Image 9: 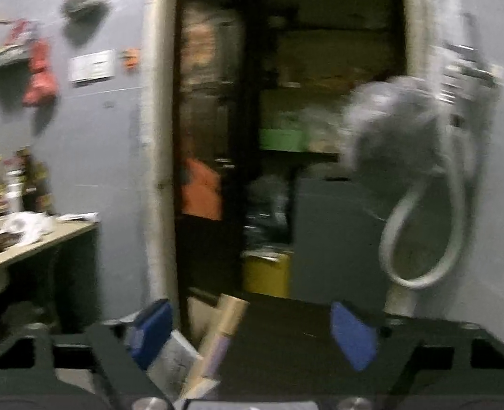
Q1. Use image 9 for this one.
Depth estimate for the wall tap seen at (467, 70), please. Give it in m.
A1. 0.53 meters

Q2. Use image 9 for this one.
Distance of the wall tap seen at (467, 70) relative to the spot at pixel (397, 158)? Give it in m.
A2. 0.23 meters

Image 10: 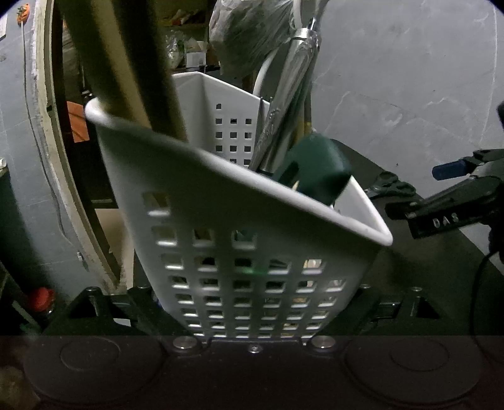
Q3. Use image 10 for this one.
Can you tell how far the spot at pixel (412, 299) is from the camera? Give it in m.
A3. 0.08 meters

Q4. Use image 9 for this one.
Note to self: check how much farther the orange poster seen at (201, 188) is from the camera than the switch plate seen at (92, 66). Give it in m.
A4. 0.87 meters

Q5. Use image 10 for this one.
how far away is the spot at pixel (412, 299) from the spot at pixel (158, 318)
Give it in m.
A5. 0.10 meters

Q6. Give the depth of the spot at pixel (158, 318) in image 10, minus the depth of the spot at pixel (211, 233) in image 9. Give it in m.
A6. -1.78 meters

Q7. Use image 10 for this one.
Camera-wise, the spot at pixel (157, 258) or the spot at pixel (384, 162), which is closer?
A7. the spot at pixel (157, 258)

